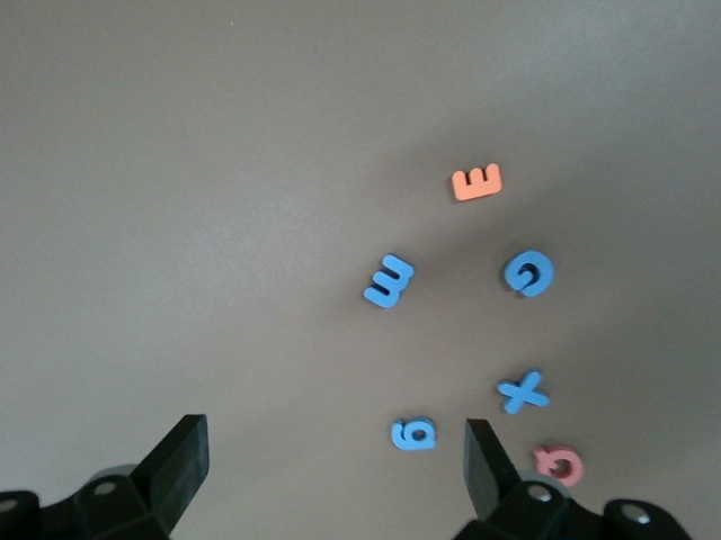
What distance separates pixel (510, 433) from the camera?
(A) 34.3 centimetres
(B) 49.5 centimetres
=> A
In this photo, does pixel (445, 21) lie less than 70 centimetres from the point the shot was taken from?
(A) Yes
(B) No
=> A
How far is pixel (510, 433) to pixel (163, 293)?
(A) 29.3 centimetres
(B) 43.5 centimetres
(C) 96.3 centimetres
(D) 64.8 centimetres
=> A
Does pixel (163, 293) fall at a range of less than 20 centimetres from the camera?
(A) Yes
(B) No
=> B
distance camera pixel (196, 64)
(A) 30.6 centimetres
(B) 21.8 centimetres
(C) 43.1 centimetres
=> A
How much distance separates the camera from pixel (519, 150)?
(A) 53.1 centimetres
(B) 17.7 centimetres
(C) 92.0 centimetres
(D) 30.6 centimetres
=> D
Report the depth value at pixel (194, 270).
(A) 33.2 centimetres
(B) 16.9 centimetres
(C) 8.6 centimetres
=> A
